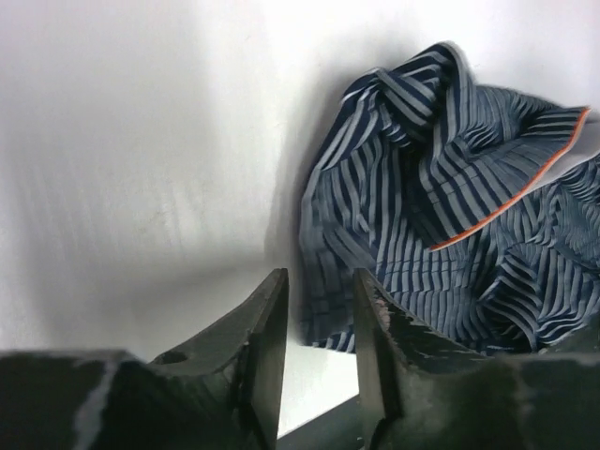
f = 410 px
From this vantage point, how far off is the point at (230, 23)? Give it in m. No need to be exact. Leave out the unit.
0.15
What distance is the point at (8, 106) from the camera at? Give it in m. No need to be exact. Leave out the unit.
0.11
Determine whether the point at (453, 65) is located at a distance greater than 0.08 metres from the camera. (yes/no)
yes
